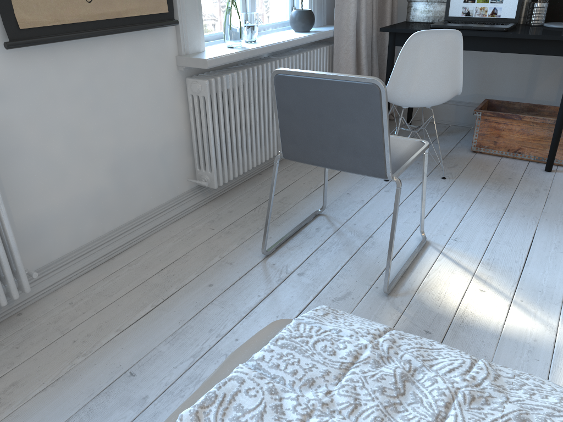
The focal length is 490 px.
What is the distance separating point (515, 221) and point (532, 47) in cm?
105

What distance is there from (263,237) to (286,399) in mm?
1409

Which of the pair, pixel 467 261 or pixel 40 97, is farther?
pixel 467 261

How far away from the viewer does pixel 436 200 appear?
2563mm

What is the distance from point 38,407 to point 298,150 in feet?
3.89

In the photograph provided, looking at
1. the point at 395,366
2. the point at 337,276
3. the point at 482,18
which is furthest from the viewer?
the point at 482,18

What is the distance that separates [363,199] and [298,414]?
2048 millimetres

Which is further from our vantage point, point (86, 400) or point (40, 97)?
point (40, 97)

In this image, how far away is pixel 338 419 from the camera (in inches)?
23.9

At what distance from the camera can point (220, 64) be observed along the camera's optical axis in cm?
223

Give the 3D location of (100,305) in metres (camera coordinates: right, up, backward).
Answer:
(-0.67, -0.32, -1.81)

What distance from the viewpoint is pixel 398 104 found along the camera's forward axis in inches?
104

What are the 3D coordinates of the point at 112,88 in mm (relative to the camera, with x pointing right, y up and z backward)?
(-683, 532, -1977)

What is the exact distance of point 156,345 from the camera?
1.61 metres

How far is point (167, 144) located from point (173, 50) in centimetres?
42

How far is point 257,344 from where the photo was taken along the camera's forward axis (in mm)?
838

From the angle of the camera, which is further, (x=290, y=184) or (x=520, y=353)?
(x=290, y=184)

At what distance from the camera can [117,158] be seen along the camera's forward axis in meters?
2.08

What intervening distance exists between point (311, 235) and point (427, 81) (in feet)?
3.43

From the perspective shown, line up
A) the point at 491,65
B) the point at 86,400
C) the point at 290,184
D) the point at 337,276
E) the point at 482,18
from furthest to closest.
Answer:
the point at 491,65, the point at 482,18, the point at 290,184, the point at 337,276, the point at 86,400

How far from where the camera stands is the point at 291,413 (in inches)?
24.4

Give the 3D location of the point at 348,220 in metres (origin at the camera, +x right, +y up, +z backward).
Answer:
(0.33, 0.00, -2.38)

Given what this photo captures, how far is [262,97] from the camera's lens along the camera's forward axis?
264 cm
